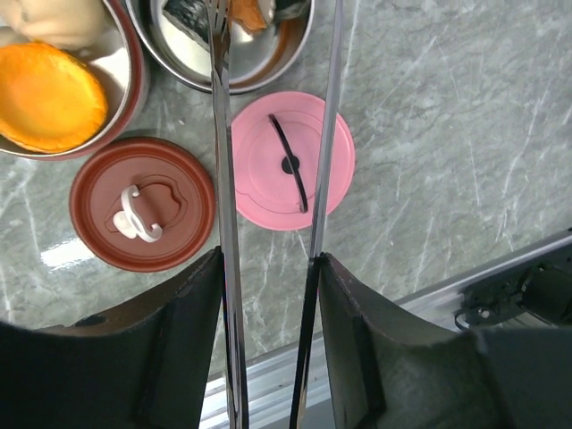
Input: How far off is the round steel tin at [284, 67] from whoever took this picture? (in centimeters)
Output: It's about 23.6 cm away.
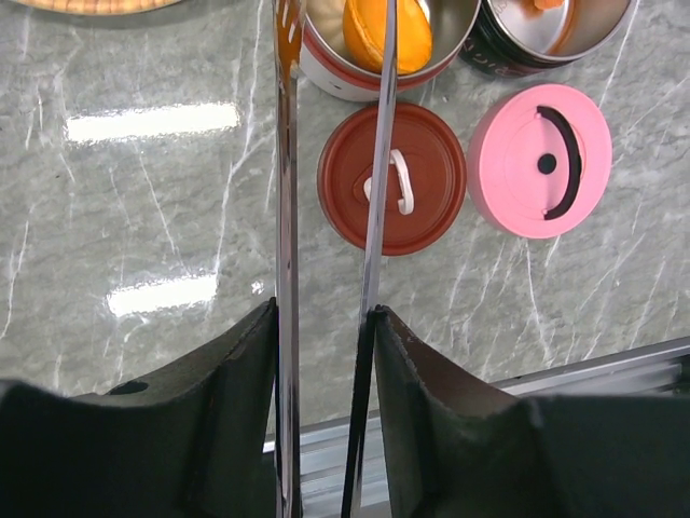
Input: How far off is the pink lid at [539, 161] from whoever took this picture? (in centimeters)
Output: It's about 33.7 cm away.
